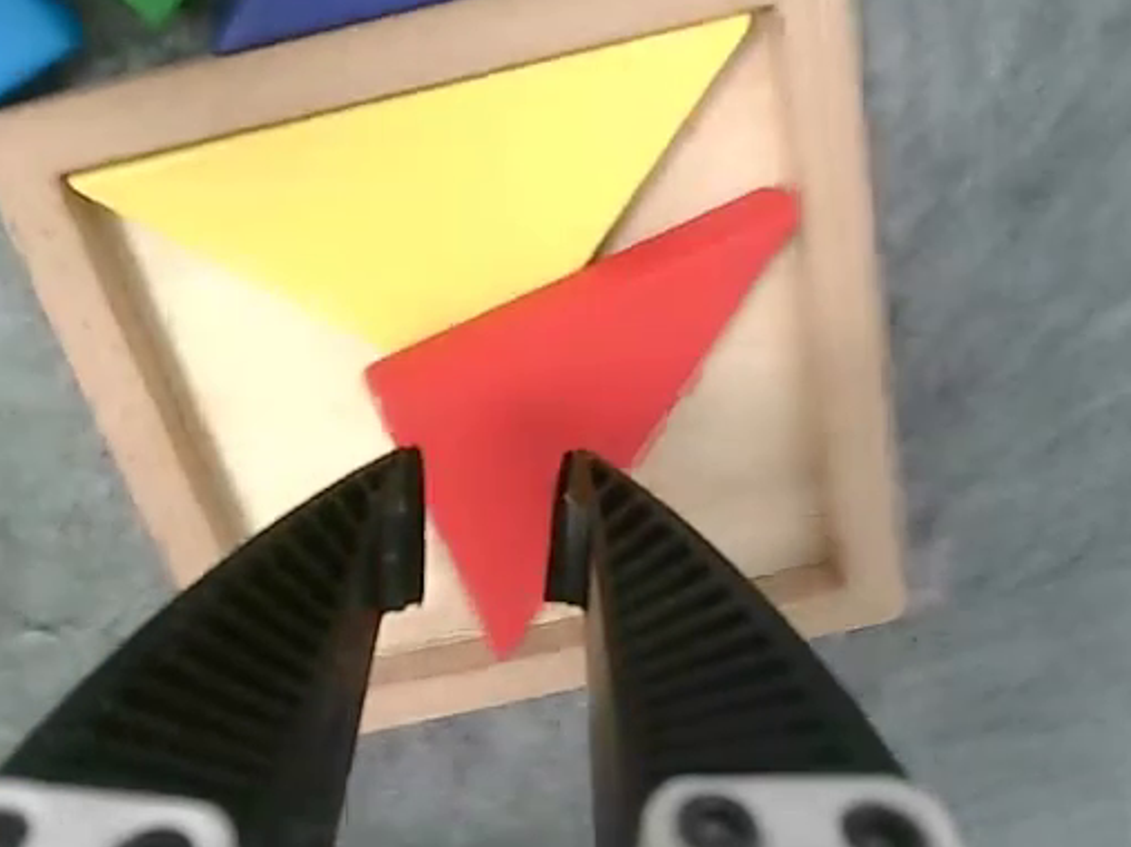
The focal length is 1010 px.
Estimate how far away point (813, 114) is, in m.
0.153
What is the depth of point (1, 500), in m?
0.172
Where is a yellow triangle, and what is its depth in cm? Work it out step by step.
Pixel: (402, 215)
Edges: (407, 93), (461, 319)
Size in the image = √((461 − 407)² + (319 − 93)²) = 232 px
Actual size ≈ 3.7 cm
Depth = focal length × actual size / size in the image = 1010 × 3.7 / 232 = 16.1 cm
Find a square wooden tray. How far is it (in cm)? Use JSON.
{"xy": [192, 368], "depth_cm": 16.7}
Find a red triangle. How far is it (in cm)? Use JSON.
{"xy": [581, 364], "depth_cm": 16.4}
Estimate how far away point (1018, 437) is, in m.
0.188
